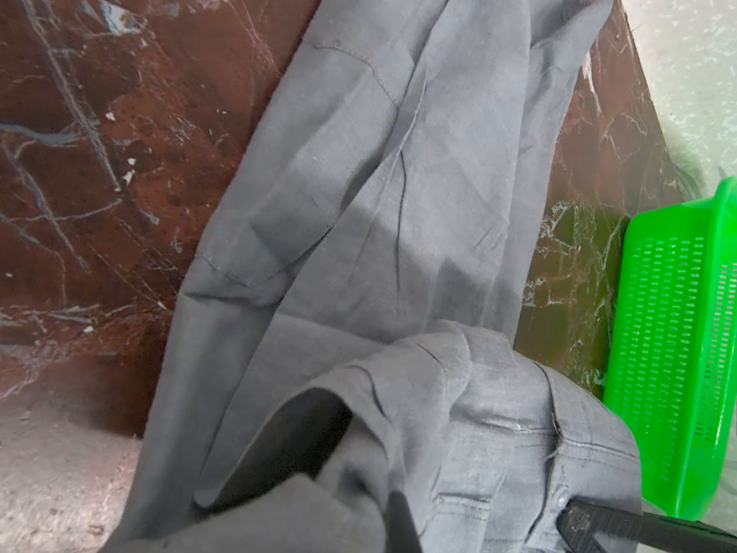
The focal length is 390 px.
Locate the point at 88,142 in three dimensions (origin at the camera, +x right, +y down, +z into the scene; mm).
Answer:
(-101, -45, 148)

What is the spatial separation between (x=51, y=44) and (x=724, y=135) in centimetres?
74.3

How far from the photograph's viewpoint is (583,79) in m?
0.379

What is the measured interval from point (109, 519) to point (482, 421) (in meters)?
0.156

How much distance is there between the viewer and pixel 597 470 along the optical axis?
17.5 cm

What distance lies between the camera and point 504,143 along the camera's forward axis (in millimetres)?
234

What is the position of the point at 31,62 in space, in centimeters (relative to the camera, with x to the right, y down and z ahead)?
(-11.2, -6.7, 13.8)

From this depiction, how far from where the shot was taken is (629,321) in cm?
45.3

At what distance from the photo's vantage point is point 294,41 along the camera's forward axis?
0.193m

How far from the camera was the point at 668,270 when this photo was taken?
420mm

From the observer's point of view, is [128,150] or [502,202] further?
[502,202]

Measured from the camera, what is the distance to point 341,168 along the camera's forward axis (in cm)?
18.4

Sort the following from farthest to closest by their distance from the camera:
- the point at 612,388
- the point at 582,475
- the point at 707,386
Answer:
the point at 707,386 → the point at 612,388 → the point at 582,475

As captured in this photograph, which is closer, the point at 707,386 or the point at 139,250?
the point at 139,250

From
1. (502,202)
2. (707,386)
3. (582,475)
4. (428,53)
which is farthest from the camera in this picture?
(707,386)

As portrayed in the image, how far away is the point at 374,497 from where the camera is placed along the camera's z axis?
84 millimetres

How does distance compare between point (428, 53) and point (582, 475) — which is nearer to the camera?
point (582, 475)

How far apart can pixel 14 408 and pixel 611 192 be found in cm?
52.4

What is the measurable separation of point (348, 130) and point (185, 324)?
0.106 metres

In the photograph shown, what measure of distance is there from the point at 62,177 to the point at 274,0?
4.55 inches

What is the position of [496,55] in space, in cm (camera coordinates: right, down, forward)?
(7.2, -11.4, 21.9)

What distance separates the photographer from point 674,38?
0.463m

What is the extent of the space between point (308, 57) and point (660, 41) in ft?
1.671
